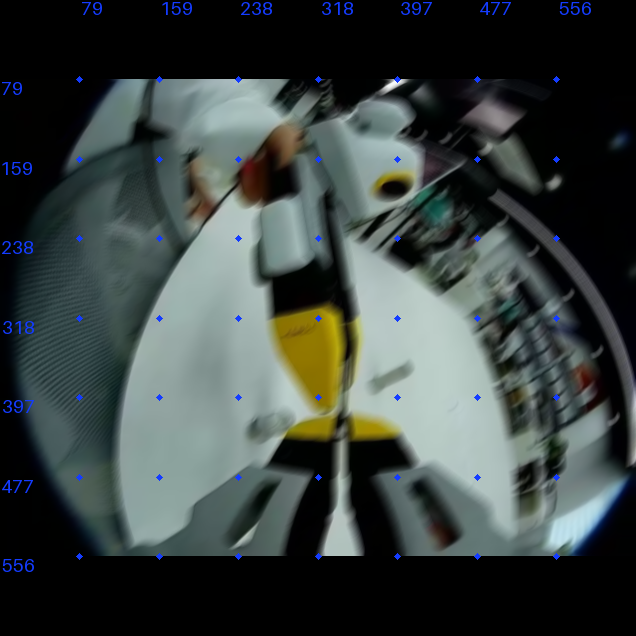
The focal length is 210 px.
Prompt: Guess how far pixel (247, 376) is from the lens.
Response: Somewhere near 211 mm.

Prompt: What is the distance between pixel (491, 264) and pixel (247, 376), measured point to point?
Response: Straight line: 5894 mm.

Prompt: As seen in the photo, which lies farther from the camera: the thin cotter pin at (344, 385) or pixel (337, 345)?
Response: The thin cotter pin at (344, 385) lies farther out.

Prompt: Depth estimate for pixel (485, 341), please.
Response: I'd estimate 3489 mm.

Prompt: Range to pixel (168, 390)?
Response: Looks like 151 mm.

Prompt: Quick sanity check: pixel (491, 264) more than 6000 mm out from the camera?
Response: No

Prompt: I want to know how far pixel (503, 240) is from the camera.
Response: It's 3836 mm away.

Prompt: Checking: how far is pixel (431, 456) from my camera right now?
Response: 293 mm.

